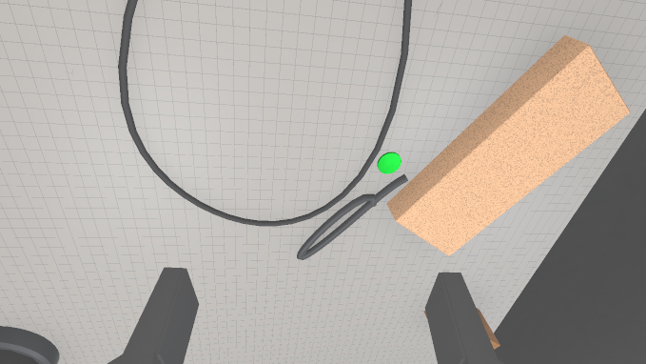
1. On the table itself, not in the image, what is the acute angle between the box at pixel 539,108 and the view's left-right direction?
Approximately 49 degrees.
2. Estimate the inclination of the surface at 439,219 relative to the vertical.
Approximately 90 degrees.
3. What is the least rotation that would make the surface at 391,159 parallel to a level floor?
Approximately 0 degrees.
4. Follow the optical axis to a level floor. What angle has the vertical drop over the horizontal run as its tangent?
Approximately 55 degrees.
